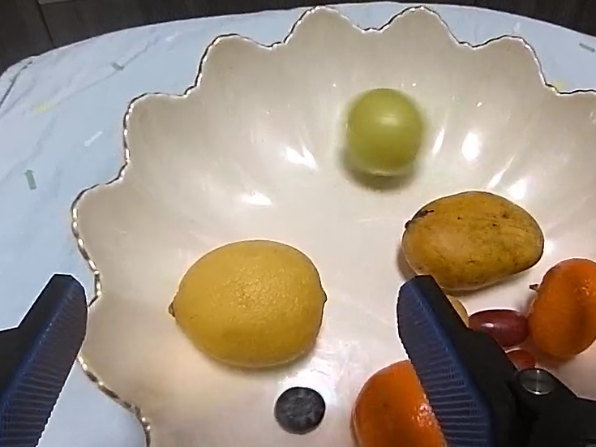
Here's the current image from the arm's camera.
Q: Judging by the image, how wide do you think the lemon near column 249, row 303 is? (in millimetres) Roughly is fine. Tell me briefly.
A: My estimate is 59 millimetres.
Q: Which is at less depth: the white scalloped bowl or the lemon near column 249, row 303? Tell me briefly.
A: The lemon is closest.
